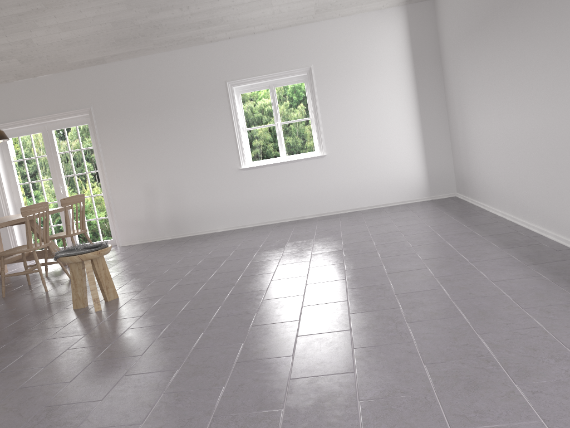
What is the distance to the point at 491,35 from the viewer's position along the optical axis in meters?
4.57

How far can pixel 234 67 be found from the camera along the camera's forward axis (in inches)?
271

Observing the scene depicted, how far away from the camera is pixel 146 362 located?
2743 millimetres

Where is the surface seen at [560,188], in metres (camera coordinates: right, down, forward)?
(2.02, -0.19, 3.61)

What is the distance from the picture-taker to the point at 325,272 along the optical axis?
4010mm

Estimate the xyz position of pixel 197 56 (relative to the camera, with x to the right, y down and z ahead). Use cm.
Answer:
(-123, -220, 691)

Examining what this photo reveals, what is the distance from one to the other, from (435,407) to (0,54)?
23.7ft

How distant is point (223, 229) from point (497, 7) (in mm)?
4501

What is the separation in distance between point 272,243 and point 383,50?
10.2 feet

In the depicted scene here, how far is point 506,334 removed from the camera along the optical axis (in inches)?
92.3

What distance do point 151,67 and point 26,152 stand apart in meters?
2.44

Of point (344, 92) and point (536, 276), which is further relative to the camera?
point (344, 92)

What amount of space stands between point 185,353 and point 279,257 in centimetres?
214

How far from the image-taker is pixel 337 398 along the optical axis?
2027 millimetres

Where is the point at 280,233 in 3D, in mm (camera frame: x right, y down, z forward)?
(-53, 242, 6229)

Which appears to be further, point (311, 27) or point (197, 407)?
point (311, 27)

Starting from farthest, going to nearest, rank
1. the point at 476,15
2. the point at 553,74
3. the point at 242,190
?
the point at 242,190 → the point at 476,15 → the point at 553,74

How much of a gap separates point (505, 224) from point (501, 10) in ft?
6.21

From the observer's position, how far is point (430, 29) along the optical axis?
6.57 meters

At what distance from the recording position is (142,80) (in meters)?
7.03

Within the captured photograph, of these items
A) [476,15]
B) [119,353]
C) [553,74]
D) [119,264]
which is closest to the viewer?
[119,353]

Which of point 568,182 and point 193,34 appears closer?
point 568,182

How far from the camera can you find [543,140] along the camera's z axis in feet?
12.4
